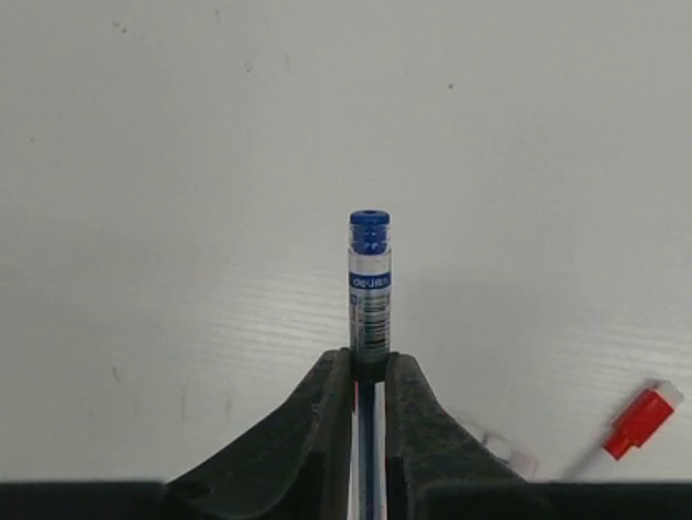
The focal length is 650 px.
### How far is the spot at (307, 39) from where the picture was taken in mm?
310 mm, roughly.

### Compute the depth of the spot at (405, 447) in camera coordinates. (in mm)
It's about 86 mm away.

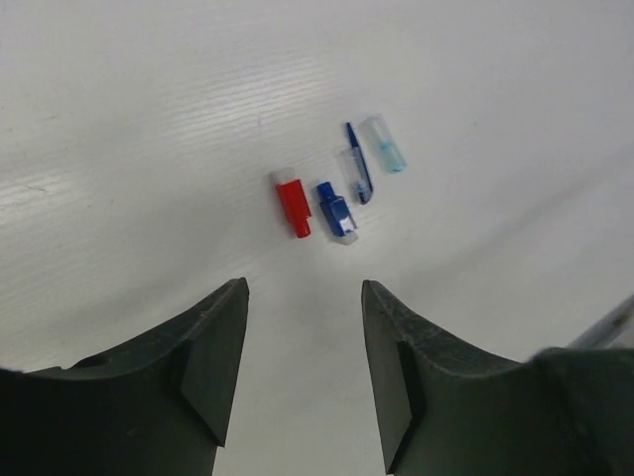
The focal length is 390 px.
### How far is the spot at (590, 183) from where the picture was taken in mm?
356 mm, roughly.

### Compute the depth of the spot at (92, 185) in camera coordinates. (in mm)
It's about 184 mm away.

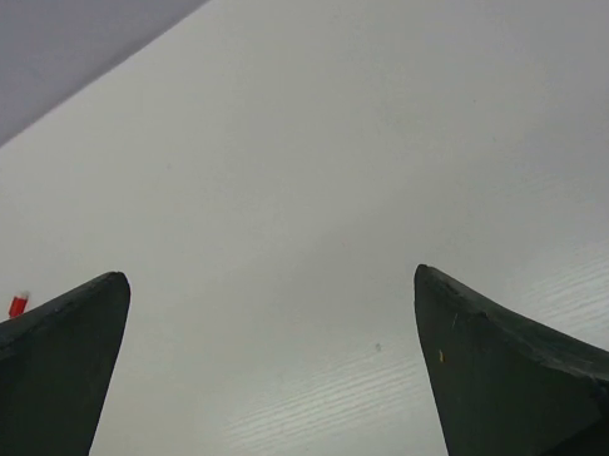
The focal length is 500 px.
### How far is the spot at (562, 343) from where the picture was taken in mm?
88 mm, roughly.

### Compute the depth of the spot at (119, 20) in camera coordinates. (in mm)
It's about 570 mm away.

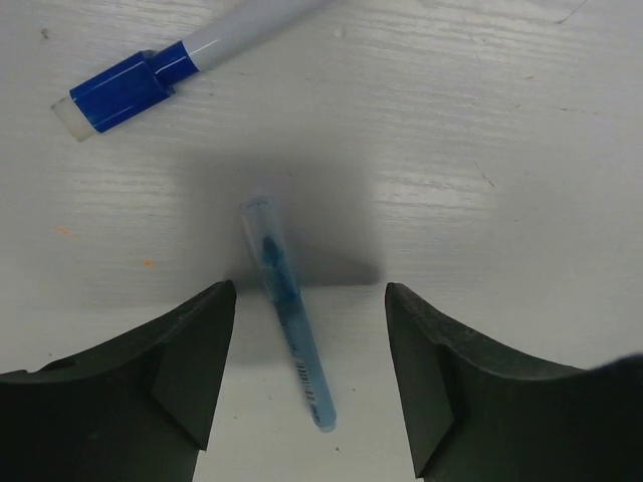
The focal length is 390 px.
### How far is the spot at (55, 398) from where the picture was taken in mm?
53 mm, roughly.

### Compute the depth of the spot at (380, 459) in camera coordinates. (in mm)
It's about 219 mm away.

